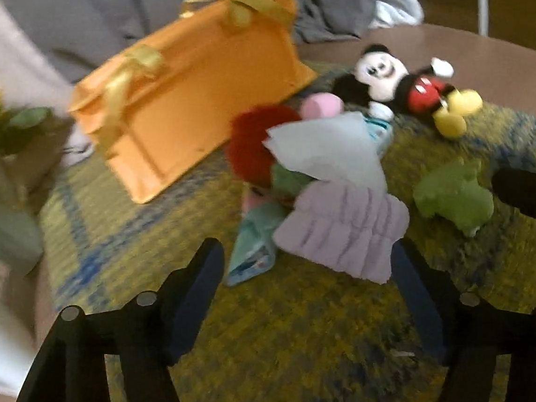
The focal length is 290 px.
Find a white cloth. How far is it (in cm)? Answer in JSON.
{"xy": [329, 148], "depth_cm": 20.1}
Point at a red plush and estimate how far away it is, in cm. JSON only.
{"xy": [254, 139], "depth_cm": 21.9}
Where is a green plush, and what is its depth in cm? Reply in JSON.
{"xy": [456, 198], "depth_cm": 17.4}
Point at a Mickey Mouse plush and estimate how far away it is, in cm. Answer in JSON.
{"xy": [404, 83], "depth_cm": 28.1}
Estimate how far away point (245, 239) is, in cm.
20.6
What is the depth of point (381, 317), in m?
0.158
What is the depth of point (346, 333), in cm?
15.6
